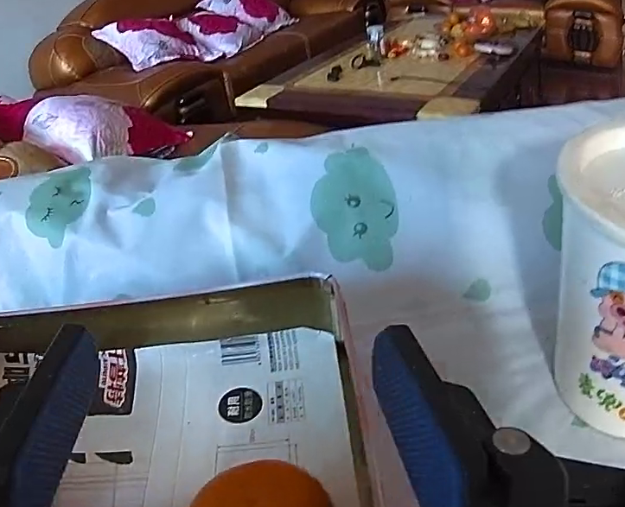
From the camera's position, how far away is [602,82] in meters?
2.682

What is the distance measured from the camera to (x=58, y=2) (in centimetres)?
239.7

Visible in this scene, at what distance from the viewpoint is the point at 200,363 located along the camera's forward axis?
24.1 centimetres

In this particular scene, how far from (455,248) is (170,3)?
2.936m

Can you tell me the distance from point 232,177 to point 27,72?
266.7 centimetres

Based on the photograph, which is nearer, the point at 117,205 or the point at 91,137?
the point at 117,205

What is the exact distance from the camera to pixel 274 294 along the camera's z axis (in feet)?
0.752

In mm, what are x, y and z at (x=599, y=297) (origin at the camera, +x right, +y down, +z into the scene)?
(95, 16, 157)

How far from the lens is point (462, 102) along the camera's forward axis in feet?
4.534

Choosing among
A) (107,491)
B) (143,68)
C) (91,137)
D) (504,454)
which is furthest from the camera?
(143,68)

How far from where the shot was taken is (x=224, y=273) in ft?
0.897

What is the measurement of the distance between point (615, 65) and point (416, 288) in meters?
3.217

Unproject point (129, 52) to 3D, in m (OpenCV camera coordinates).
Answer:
(-0.833, -0.926, 2.217)

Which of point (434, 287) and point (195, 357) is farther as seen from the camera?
point (434, 287)

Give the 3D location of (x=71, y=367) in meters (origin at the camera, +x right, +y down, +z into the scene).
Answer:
(-0.046, 0.023, 0.095)

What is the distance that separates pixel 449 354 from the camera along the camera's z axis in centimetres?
23.4

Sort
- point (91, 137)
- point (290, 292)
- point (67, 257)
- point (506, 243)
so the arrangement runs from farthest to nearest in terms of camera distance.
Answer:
point (91, 137)
point (67, 257)
point (506, 243)
point (290, 292)

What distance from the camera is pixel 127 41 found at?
7.336 ft

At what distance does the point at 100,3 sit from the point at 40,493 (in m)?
2.905

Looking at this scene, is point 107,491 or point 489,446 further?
point 107,491

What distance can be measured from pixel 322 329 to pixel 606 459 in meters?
0.140

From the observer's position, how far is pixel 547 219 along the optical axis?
254mm

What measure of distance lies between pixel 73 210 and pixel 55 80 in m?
2.387
